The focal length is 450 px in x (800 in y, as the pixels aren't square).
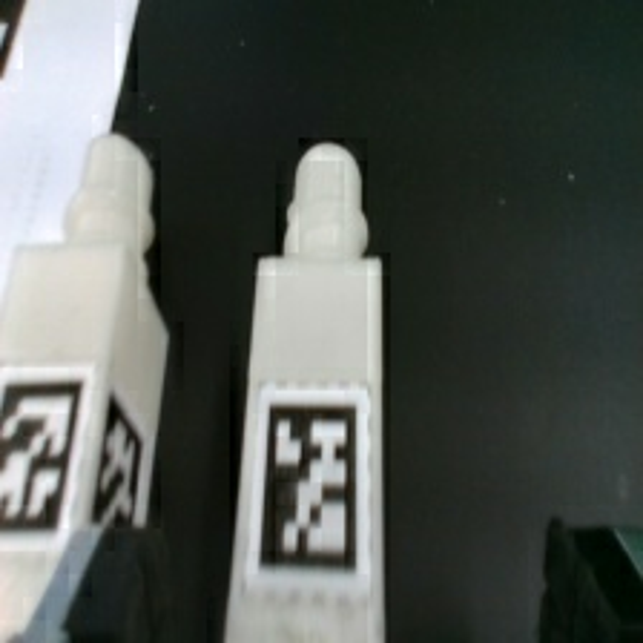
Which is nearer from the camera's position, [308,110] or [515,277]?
[515,277]

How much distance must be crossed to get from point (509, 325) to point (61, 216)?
149 mm

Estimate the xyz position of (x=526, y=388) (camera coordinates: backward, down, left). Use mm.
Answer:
(-129, 12, -57)

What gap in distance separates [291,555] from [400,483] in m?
0.04

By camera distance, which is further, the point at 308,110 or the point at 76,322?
the point at 308,110

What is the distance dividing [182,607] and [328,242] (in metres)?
0.07

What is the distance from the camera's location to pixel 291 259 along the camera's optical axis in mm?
112

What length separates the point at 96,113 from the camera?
17.1cm

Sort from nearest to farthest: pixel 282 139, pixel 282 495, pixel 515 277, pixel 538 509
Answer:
1. pixel 282 495
2. pixel 538 509
3. pixel 515 277
4. pixel 282 139

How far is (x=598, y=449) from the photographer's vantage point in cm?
12.3

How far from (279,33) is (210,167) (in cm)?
4.3

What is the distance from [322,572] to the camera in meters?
0.09

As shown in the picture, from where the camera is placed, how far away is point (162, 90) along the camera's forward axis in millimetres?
172

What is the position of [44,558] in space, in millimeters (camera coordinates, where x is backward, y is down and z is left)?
(-94, 28, 58)

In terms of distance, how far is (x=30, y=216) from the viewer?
15.8 centimetres

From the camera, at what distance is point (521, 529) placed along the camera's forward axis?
0.388 ft

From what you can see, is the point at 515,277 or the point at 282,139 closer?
the point at 515,277

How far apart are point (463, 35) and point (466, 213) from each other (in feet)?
0.15

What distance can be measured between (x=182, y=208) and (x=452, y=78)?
3.91 inches

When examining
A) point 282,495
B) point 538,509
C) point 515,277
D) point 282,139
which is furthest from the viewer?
point 282,139

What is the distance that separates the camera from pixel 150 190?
0.472 feet

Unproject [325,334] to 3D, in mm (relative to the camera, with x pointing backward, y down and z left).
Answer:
(-105, 2, 0)

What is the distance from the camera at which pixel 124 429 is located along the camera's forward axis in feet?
0.38
